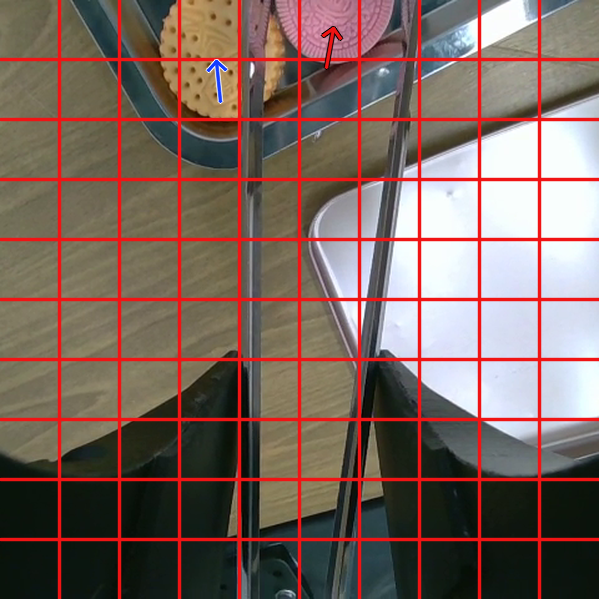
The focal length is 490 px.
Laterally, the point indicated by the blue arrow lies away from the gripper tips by 36 millimetres to the left.
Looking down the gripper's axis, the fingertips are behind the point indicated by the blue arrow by 111 millimetres.
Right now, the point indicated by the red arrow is 129 millimetres from the gripper tips.
